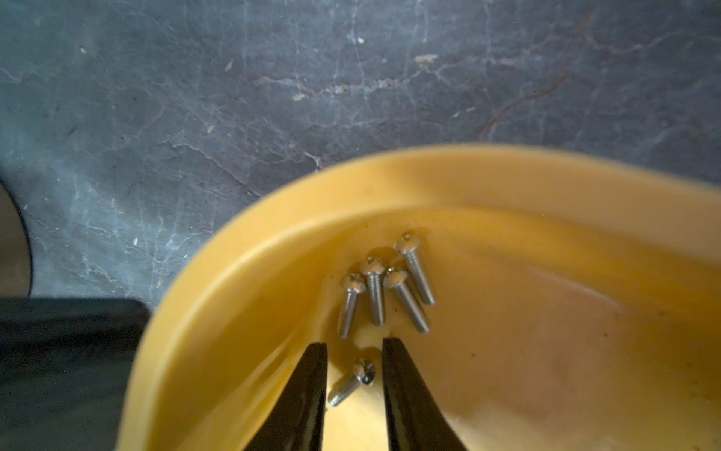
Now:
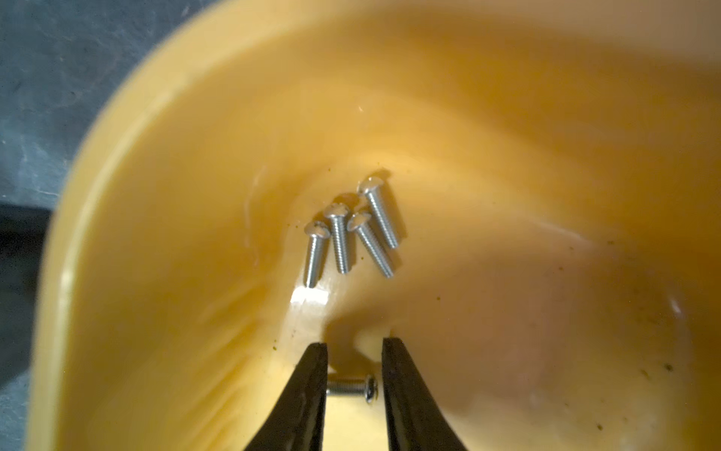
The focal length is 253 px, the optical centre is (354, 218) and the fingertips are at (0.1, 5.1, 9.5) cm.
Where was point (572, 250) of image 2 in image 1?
[618, 316]
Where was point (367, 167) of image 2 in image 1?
[404, 224]
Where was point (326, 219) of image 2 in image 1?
[362, 274]
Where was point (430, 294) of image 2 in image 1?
[466, 351]
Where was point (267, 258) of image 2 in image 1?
[304, 308]
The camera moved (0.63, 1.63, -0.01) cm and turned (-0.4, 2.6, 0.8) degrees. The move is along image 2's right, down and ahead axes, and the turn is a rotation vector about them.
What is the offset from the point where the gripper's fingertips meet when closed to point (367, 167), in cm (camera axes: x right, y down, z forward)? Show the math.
Same point in image 1: (404, 224)
Lens distortion: small, but non-square pixels can throw off triangulation
Depth by eye ≈ 8.8 cm
Right of the camera ≈ 0.4 cm
Down from the camera ≈ -1.6 cm
From the fingertips = (right, down, depth) − fingertips = (0.4, -1.6, 8.8) − (0.1, 5.1, 9.5) = (0.3, -6.7, -0.7) cm
Between the fingers? no
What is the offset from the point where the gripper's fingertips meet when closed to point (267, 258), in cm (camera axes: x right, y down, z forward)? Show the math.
Same point in image 1: (304, 308)
Lens distortion: small, but non-square pixels can throw off triangulation
Depth by eye ≈ 9.6 cm
Right of the camera = (x − centre x) × depth / focal length = (267 − 354) × 9.6 / 253 = -3.3 cm
Down from the camera = (y − centre y) × depth / focal length = (258 − 218) × 9.6 / 253 = 1.5 cm
From the fingertips = (right, down, depth) − fingertips = (-3.3, 1.5, 9.6) − (0.1, 5.1, 9.5) = (-3.4, -3.6, 0.1) cm
Between the fingers? no
